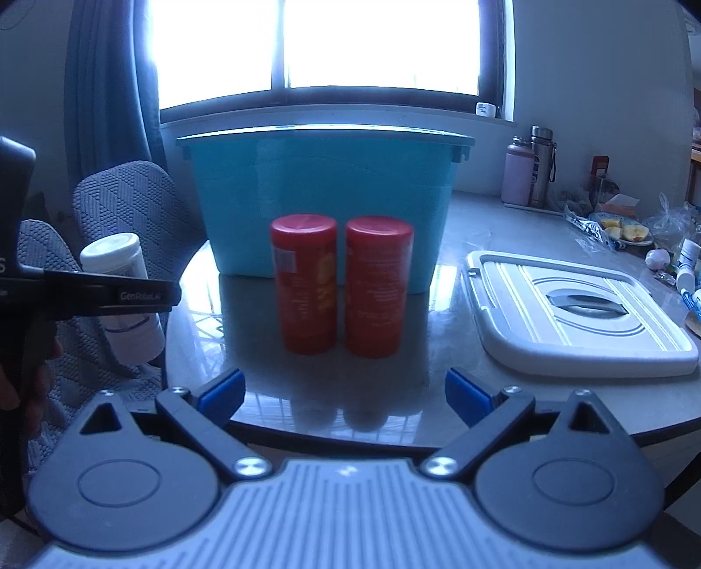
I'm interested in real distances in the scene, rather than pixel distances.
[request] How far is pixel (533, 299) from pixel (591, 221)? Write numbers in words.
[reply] fifty-five centimetres
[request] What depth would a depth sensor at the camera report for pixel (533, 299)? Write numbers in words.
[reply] thirty-three centimetres
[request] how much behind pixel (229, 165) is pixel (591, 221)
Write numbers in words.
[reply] thirty-five centimetres
